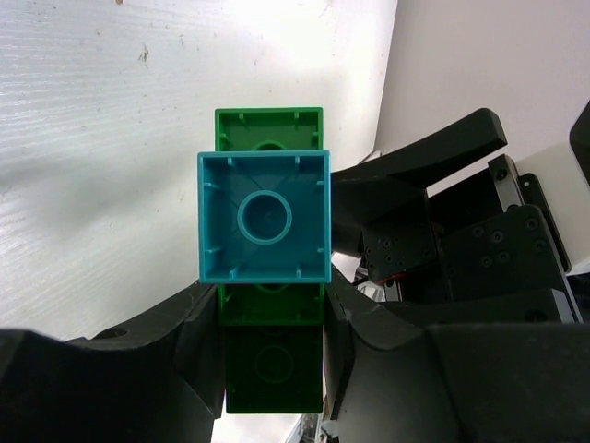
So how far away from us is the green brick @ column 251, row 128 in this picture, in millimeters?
Its depth is about 110 mm.
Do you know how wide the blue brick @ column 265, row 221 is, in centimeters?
Probably around 3 cm.
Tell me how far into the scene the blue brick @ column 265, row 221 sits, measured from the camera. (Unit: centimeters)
I'd say 10 cm.
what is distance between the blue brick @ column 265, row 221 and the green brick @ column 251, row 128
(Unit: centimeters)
About 3 cm apart.
